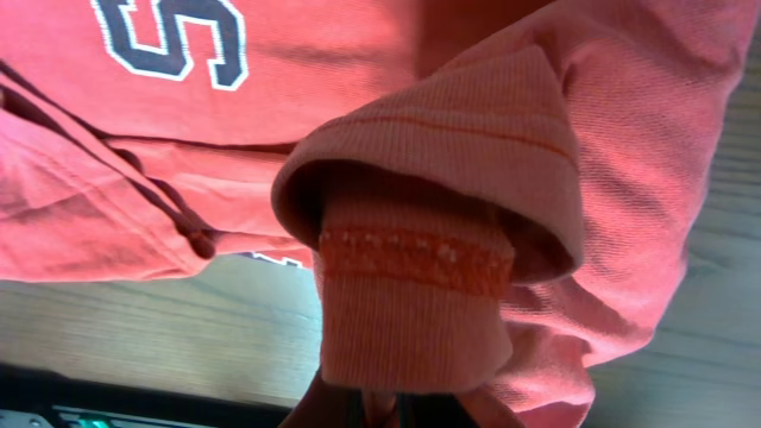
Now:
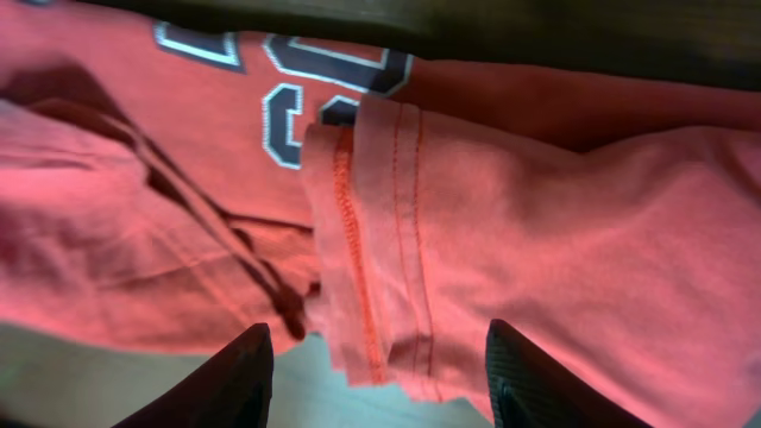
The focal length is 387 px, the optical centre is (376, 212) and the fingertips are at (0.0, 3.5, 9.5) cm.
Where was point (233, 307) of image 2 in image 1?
[138, 230]
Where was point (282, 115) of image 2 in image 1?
[117, 13]
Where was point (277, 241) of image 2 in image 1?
[161, 159]
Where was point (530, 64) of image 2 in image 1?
out of view
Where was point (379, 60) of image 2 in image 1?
out of view
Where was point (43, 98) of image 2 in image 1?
out of view
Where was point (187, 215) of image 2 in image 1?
[62, 139]
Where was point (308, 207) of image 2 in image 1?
[178, 117]
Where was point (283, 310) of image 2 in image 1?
[186, 230]
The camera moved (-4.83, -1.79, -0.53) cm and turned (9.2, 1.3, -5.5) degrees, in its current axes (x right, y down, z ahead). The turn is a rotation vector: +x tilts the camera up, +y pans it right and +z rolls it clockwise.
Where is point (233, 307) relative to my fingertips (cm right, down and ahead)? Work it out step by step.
In image 1: (138, 230)
Lens distortion: small
Without the rotation = (138, 230) rotated by (-9.2, -1.3, 5.5) degrees = (118, 270)
Parallax in x = 118 - 233 = -115 px
Pixels from centre = 118 - 376 = -258 px
Depth = (focal length * move right - pixels from centre * move ahead) / parallax = (387 * (-4.83) - (-258) * (-0.53)) / (-115) = (-1869.21 - 136.74) / (-115) = -2005.95 / (-115) = 17.4 cm
Right of the camera = (x - centre x) * depth / focal length = (233 - 376) * 17.4 / 387 = -6.4 cm
Down from the camera = (y - centre y) * depth / focal length = (307 - 212) * 17.4 / 387 = 4.3 cm
From the fingertips = (right, down, depth) - fingertips = (-6.4, 4.3, 17.4) - (0.0, 3.5, 9.5) = (-6.4, 0.8, 7.9) cm
If I closed now, would that point be between the fingertips? no
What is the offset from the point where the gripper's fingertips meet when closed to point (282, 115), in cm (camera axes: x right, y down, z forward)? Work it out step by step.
In image 1: (117, 13)
Lens distortion: small
Without the rotation = (117, 13) rotated by (-9.2, -1.3, 5.5) degrees = (139, 62)
Parallax in x = 139 - 282 = -143 px
Pixels from centre = 139 - 376 = -237 px
Depth = (focal length * move right - pixels from centre * move ahead) / parallax = (387 * (-4.83) - (-237) * (-0.53)) / (-143) = (-1869.21 - 125.61) / (-143) = -1994.82 / (-143) = 13.9 cm
Right of the camera = (x - centre x) * depth / focal length = (282 - 376) * 13.9 / 387 = -3.4 cm
Down from the camera = (y - centre y) * depth / focal length = (115 - 212) * 13.9 / 387 = -3.5 cm
From the fingertips = (right, down, depth) - fingertips = (-3.4, -3.5, 13.9) - (0.0, 3.5, 9.5) = (-3.4, -7.0, 4.4) cm
If I closed now, would that point be between the fingertips? no
